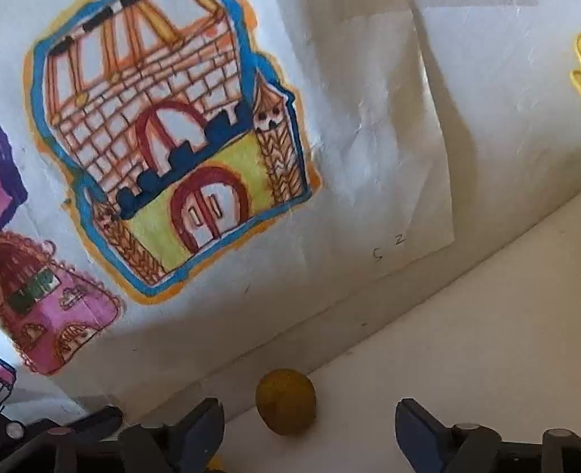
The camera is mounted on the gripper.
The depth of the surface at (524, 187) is 0.197 m.
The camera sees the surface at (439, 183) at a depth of 0.176 m.
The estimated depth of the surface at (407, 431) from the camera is 0.103 m.
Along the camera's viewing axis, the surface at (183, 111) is 0.127 m out.
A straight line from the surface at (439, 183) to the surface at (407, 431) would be 0.110 m long.
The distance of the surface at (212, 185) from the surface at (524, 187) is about 0.158 m.
